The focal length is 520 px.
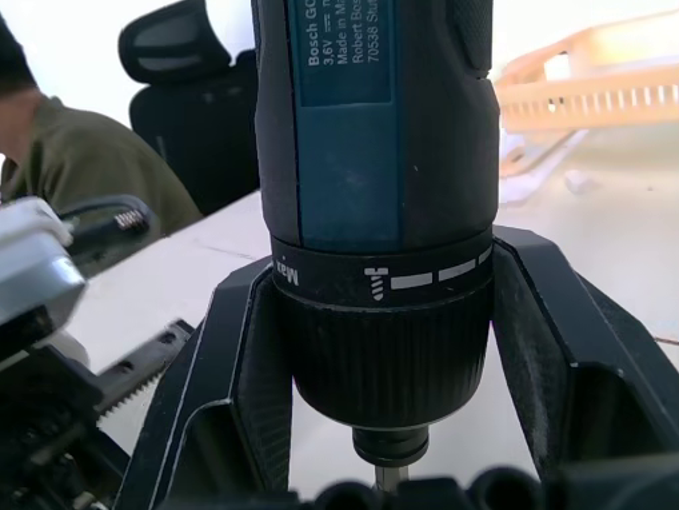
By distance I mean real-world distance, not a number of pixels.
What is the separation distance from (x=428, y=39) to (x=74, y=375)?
0.12m

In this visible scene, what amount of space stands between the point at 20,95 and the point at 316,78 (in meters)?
1.01

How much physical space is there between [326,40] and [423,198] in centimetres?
2.4

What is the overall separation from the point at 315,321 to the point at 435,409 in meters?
0.03

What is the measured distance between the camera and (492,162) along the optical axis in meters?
0.08

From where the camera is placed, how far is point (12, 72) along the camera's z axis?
34.27 inches

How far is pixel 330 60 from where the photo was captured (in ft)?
0.22

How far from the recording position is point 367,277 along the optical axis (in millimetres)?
74

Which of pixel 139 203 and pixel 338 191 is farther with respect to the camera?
pixel 139 203

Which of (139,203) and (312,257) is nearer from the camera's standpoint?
(312,257)

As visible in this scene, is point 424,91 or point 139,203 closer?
point 424,91

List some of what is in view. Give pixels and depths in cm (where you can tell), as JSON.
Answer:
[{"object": "black mesh-backed office chair", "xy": [183, 74]}, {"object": "seated person", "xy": [30, 136], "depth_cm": 89.1}]

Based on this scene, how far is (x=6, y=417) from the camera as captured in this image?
125mm

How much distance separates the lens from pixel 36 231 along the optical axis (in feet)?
0.36

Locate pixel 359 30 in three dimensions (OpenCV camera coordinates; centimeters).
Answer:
(0.3, -2.8, 6.4)

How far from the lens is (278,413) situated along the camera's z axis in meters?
0.08

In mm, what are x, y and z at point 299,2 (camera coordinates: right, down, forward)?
(-5, -32, 65)

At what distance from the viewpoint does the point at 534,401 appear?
0.235 feet
